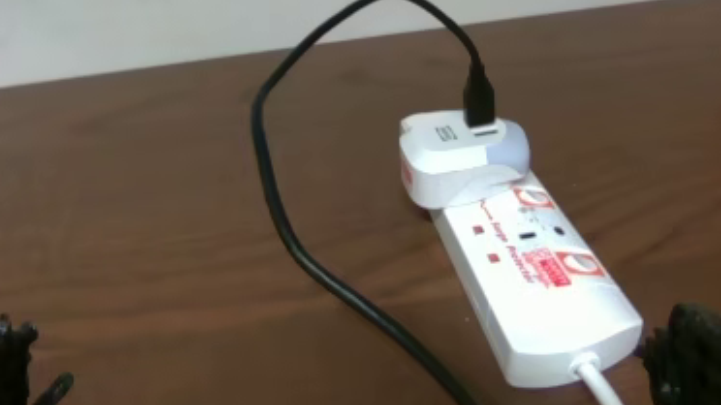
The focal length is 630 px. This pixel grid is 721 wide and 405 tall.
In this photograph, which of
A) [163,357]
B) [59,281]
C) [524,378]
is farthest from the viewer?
[59,281]

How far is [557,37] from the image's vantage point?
582 millimetres

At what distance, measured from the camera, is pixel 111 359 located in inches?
12.12

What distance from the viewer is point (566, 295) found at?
292 millimetres

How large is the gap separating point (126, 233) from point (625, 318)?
0.921 ft

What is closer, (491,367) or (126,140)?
(491,367)

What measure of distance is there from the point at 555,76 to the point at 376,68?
0.150 m

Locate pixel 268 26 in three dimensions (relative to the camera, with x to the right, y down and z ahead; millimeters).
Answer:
(-89, -171, 594)

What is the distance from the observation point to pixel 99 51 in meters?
0.578

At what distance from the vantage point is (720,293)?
1.059 ft

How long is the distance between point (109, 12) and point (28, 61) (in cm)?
9.4

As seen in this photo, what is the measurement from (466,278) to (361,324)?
0.189ft

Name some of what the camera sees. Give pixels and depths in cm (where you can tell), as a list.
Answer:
- black cable [280,218]
- white adapter [458,157]: 34.2 cm
- socket [535,264]: 30.9 cm

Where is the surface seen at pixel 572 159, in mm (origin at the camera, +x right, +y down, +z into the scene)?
(140, -29, 423)

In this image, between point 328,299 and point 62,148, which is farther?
point 62,148

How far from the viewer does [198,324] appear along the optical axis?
1.059 feet

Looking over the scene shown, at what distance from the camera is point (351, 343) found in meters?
0.308

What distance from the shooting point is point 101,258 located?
37.0cm
